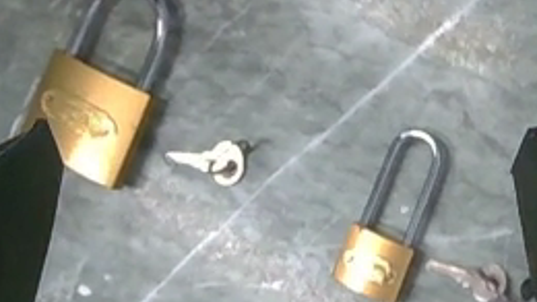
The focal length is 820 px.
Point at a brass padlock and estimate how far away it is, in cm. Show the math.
Pixel: (372, 263)
Edges: (363, 293), (424, 130)
Apparent size = sqrt((424 - 363)^2 + (293 - 130)^2) = 174 px
Physical size ≈ 7.4 cm
Depth = focal length * physical size / apparent size = 820 * 7.4 / 174 = 34.9 cm
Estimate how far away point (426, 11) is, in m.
0.363
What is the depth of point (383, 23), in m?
0.370
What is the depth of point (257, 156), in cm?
38.4
